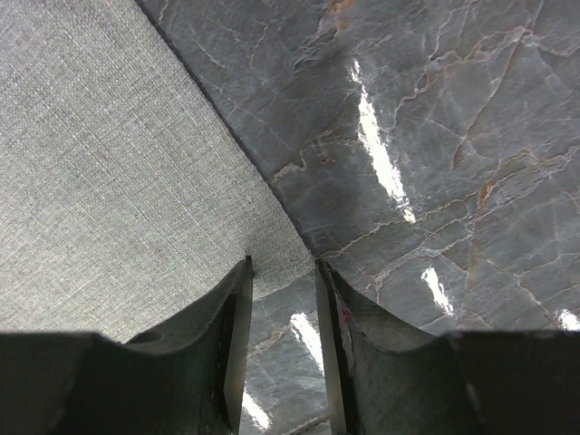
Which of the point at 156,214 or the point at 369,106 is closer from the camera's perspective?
the point at 369,106

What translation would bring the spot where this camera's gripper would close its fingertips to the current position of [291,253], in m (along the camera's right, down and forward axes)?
(0.003, -0.006, 0.001)

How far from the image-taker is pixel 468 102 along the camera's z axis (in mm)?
119

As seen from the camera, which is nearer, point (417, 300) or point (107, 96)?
point (107, 96)

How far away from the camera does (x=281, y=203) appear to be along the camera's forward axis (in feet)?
0.46

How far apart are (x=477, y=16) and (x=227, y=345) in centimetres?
12.0

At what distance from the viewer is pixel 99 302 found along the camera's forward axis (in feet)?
0.54

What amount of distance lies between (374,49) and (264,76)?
1.44 inches

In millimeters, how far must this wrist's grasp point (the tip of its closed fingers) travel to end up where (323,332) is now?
36

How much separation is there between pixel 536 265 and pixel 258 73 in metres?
0.14

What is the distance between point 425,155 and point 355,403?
0.09 metres

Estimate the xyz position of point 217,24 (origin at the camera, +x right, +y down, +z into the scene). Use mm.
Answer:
(-22, -61, 110)

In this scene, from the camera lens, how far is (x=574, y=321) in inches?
6.38

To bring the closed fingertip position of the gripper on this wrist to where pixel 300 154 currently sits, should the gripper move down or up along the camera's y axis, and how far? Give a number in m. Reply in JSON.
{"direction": "up", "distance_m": 0.044}

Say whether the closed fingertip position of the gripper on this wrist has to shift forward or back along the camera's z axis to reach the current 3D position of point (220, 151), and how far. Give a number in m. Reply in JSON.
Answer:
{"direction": "back", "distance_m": 0.019}

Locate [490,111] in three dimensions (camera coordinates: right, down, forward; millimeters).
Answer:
(69, -37, 120)

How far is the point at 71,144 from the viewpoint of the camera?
130mm

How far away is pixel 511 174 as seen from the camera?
130 millimetres

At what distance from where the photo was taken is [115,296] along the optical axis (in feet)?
0.54

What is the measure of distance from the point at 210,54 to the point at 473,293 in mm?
144

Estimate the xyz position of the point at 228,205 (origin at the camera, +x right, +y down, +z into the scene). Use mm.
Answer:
(-23, -5, 140)

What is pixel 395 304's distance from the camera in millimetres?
161

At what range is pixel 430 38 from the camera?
110mm

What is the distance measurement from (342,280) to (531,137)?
84mm

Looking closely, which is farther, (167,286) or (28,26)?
(167,286)
